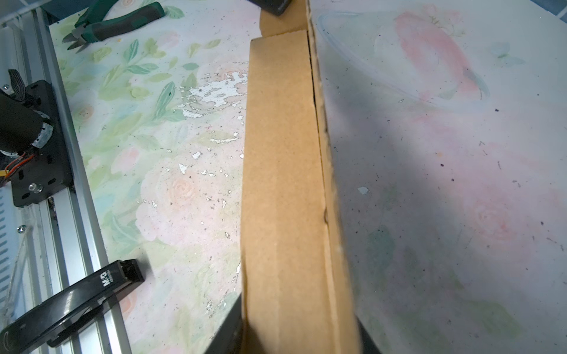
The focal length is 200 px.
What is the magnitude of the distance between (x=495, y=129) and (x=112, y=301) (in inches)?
19.57

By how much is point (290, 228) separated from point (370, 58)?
1.067 ft

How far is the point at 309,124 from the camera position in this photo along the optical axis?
9.6cm

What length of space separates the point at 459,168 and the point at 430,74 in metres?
0.14

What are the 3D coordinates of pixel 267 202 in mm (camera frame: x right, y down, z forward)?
(-9, 7, 86)

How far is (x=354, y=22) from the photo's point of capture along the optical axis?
1.085 ft

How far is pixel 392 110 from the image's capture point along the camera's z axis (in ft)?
0.91

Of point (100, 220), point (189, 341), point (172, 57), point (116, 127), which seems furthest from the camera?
point (172, 57)

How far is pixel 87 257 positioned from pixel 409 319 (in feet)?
1.23

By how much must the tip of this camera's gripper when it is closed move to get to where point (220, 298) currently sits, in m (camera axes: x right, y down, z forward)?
(-0.073, 0.067, 0.125)

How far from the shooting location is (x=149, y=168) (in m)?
0.28

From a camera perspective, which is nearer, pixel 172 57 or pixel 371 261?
pixel 371 261

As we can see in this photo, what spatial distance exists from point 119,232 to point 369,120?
35.3 cm

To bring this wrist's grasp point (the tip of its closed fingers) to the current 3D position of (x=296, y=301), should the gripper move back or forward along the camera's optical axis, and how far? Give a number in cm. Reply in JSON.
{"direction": "back", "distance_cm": 2.6}

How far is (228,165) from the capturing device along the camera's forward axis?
0.27m

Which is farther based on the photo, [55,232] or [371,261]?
[55,232]

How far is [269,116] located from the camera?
104 mm

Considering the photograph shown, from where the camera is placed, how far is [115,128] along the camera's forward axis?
300 millimetres

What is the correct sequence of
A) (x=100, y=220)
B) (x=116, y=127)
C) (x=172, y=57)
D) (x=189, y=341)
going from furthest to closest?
(x=172, y=57), (x=116, y=127), (x=100, y=220), (x=189, y=341)

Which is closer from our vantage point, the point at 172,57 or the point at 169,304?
the point at 169,304

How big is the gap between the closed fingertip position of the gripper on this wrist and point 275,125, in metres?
0.08

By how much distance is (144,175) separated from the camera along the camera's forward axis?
0.27m

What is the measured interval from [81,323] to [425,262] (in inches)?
14.75

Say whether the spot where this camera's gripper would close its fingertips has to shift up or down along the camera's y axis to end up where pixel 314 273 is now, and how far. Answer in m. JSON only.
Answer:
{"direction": "up", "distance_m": 0.022}

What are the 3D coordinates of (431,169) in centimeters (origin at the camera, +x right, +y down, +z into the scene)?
(17.7, -1.9, 24.7)

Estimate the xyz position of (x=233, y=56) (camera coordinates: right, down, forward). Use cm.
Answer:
(-9.0, -19.7, 32.6)

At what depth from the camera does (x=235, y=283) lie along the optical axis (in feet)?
0.73
